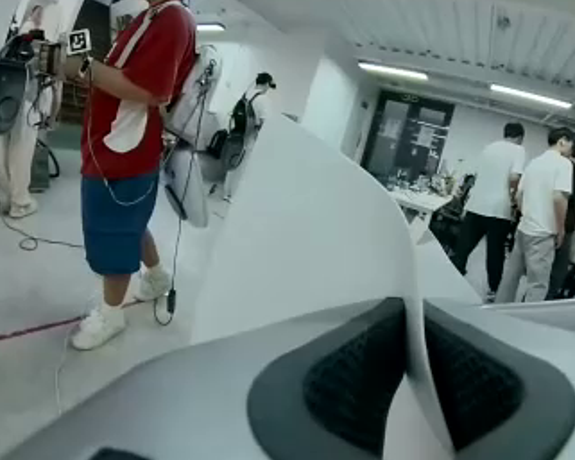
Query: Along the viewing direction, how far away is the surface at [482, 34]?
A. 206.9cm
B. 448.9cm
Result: A. 206.9cm
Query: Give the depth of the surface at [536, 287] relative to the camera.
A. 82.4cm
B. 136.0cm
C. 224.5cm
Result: B. 136.0cm
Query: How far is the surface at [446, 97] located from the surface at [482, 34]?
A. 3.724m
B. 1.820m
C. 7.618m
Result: B. 1.820m
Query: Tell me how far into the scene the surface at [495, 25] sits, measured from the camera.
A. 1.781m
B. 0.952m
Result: A. 1.781m
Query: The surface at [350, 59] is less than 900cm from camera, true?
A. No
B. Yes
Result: B. Yes
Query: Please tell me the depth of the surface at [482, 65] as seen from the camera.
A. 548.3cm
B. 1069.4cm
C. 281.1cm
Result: C. 281.1cm
